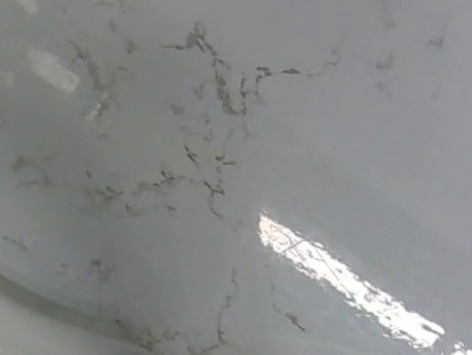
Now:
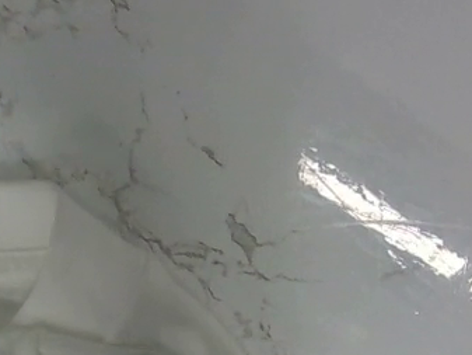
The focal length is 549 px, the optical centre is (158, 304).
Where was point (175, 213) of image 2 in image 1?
out of view
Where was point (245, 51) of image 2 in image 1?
[328, 233]
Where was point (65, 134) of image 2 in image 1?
[158, 298]
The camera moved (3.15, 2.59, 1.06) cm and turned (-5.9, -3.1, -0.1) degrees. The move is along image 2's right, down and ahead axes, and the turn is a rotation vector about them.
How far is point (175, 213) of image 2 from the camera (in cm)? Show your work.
Match in image 1: out of view, so can't triangulate
Depth ~ 14.0 cm
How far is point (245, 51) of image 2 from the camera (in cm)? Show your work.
Match in image 1: (328, 233)
Lens distortion: small
Without the rotation = (328, 233) rotated by (5.9, 3.1, 0.1) degrees = (365, 173)
Shift in y = 173 - 51 = 122 px
Pixels from centre = 173 - 304 = -131 px
Depth = (focal length * move down - pixels from centre * move ahead) / shift = (549 * 2.59 - (-131) * 1.06) / 122 = (1421.91 - (-138.86)) / 122 = 1560.77 / 122 = 12.8 cm
